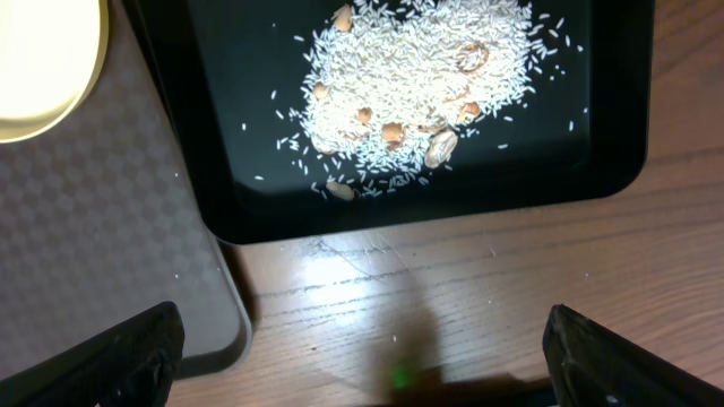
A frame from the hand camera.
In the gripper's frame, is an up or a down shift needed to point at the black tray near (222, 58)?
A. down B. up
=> B
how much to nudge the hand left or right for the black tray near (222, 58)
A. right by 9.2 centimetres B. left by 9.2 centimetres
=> B
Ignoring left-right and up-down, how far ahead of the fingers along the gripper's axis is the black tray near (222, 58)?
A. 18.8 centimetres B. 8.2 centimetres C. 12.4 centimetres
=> A
